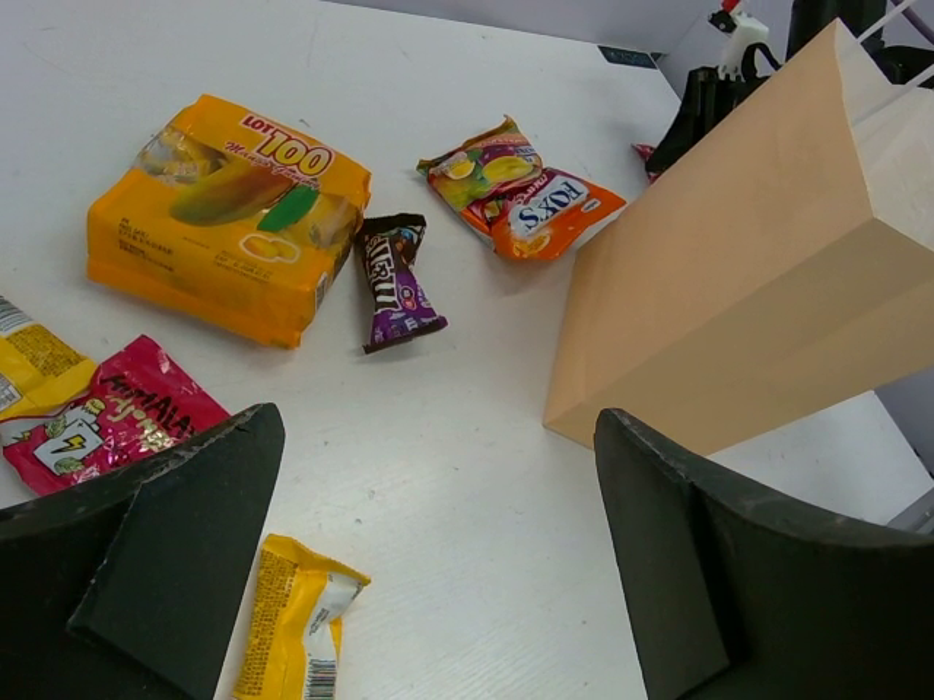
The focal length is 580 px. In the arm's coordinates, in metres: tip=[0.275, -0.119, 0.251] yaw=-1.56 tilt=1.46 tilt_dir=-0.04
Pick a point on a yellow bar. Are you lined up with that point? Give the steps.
Yellow bar: pixel (299, 635)
Spot straight below the gripper: (284, 573)
Offset right in the picture ≈ 0.013 m
Offset up in the picture ≈ -0.030 m
Picture right, in the arm's axes = (cos(yaw), sin(yaw)) = (cos(-1.56), sin(-1.56)) = (0.011, -1.000)
Picture up, in the arm's axes = (-sin(yaw), cos(yaw)) = (1.000, 0.011)
Move = offset right × picture right + offset up × picture up = 0.013 × (0.011, -1.000) + (-0.030) × (1.000, 0.011) = (-0.030, -0.013) m
Goal = tip + move = (0.275, -0.119) + (-0.030, -0.013) = (0.245, -0.132) m
Length of the move = √((-0.030)² + (-0.013)²) = 0.033 m
Lined up (within 0.02 m)? 0.033 ≥ 0.02, so no
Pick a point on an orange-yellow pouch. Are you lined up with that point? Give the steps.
Orange-yellow pouch: pixel (226, 219)
Spot straight below the gripper: (284, 573)
Offset right in the picture ≈ -0.076 m
Offset up in the picture ≈ 0.195 m
Picture right, in the arm's axes = (cos(yaw), sin(yaw)) = (cos(-1.56), sin(-1.56)) = (0.011, -1.000)
Picture up, in the arm's axes = (-sin(yaw), cos(yaw)) = (1.000, 0.011)
Move = offset right × picture right + offset up × picture up = -0.076 × (0.011, -1.000) + 0.195 × (1.000, 0.011) = (0.194, 0.078) m
Goal = tip + move = (0.275, -0.119) + (0.194, 0.078) = (0.469, -0.041) m
Length of the move = √(0.194² + 0.078²) = 0.209 m
Lined up (within 0.02 m)? 0.209 ≥ 0.02, so no
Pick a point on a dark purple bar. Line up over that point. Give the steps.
Dark purple bar: pixel (394, 282)
Spot straight below the gripper: (284, 573)
Offset right in the picture ≈ 0.043 m
Offset up in the picture ≈ 0.206 m
Picture right, in the arm's axes = (cos(yaw), sin(yaw)) = (cos(-1.56), sin(-1.56)) = (0.011, -1.000)
Picture up, in the arm's axes = (-sin(yaw), cos(yaw)) = (1.000, 0.011)
Move = offset right × picture right + offset up × picture up = 0.043 × (0.011, -1.000) + 0.206 × (1.000, 0.011) = (0.206, -0.041) m
Goal = tip + move = (0.275, -0.119) + (0.206, -0.041) = (0.481, -0.160) m
Length of the move = √(0.206² + (-0.041)²) = 0.210 m
Lined up before moving (within 0.02 m)? 0.210 ≥ 0.02, so no
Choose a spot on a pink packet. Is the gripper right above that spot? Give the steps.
Pink packet: pixel (102, 430)
Spot straight below the gripper: (284, 573)
Offset right in the picture ≈ -0.110 m
Offset up in the picture ≈ 0.067 m
Picture right, in the arm's axes = (cos(yaw), sin(yaw)) = (cos(-1.56), sin(-1.56)) = (0.011, -1.000)
Picture up, in the arm's axes = (-sin(yaw), cos(yaw)) = (1.000, 0.011)
Move = offset right × picture right + offset up × picture up = -0.110 × (0.011, -1.000) + 0.067 × (1.000, 0.011) = (0.066, 0.111) m
Goal = tip + move = (0.275, -0.119) + (0.066, 0.111) = (0.341, -0.008) m
Length of the move = √(0.066² + 0.111²) = 0.129 m
Lined up (within 0.02 m)? 0.129 ≥ 0.02, so no
